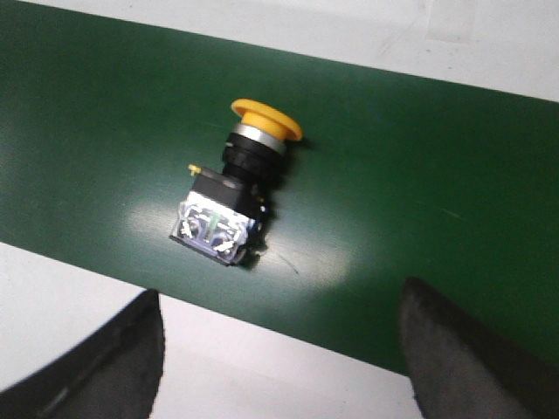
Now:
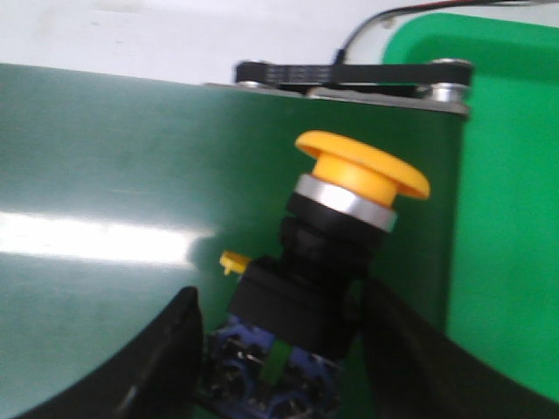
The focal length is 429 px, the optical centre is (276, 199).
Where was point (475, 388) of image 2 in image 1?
on the gripper
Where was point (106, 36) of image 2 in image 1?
[439, 62]
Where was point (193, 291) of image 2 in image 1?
on the gripper
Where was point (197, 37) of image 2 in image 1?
[520, 68]
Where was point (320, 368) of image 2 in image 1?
moved
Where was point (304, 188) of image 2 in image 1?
moved
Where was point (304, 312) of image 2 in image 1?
moved
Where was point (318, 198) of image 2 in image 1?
moved
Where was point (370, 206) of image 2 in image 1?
moved
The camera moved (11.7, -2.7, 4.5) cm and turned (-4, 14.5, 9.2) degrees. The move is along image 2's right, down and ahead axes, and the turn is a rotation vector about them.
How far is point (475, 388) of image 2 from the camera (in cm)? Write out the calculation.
Same point in image 1: it moves with the camera, so can't triangulate
Estimated depth ≈ 6.7 cm
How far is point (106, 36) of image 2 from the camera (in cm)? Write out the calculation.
Same point in image 1: (439, 62)
Lens distortion: small
With the camera's turn undone = (439, 62) rotated by (4, -14.5, -9.2) degrees = (301, 21)
Shift in x = 301 - 106 = 195 px
Pixels from centre = 301 - 276 = 25 px
Depth = (focal length × move right - pixels from centre × move ahead) / shift = (429 × 11.7 - 25 × 4.5) / 195 = (5019.3 - 112.5) / 195 = 4906.8 / 195 = 25.2 cm
